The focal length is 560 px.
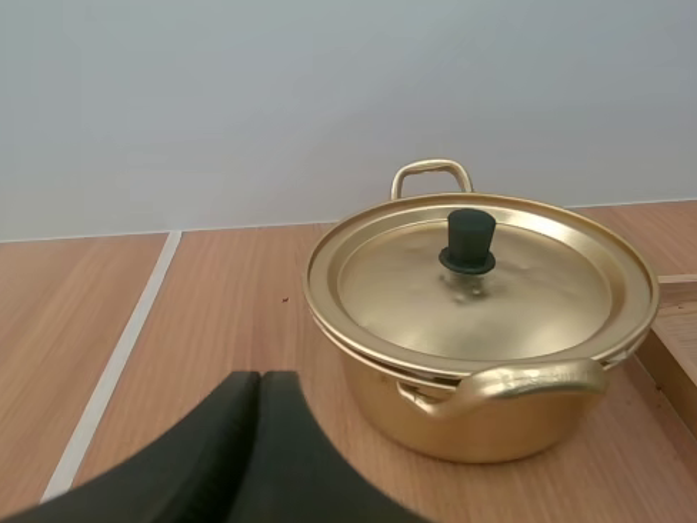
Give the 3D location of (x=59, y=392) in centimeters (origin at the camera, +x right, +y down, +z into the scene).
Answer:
(-17.4, 7.9, 32.5)

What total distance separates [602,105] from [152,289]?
1.260 feet

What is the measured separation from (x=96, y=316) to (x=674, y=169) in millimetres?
483

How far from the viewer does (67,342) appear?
1.200 feet

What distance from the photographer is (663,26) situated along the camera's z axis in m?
0.42

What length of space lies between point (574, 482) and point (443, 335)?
0.315ft

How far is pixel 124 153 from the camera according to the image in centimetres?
45.9

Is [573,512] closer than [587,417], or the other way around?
[573,512]

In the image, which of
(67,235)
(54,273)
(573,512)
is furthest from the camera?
(67,235)

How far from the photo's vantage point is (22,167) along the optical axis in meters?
0.46

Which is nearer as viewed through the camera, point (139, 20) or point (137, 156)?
point (139, 20)

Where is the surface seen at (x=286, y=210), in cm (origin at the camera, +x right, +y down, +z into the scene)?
(-5.5, -4.5, 49.3)

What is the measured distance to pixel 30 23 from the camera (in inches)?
15.81

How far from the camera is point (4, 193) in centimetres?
47.4

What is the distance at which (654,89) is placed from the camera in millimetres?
446

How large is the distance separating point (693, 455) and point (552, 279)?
0.11 meters

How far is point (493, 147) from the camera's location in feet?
1.53

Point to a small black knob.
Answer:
(466,240)
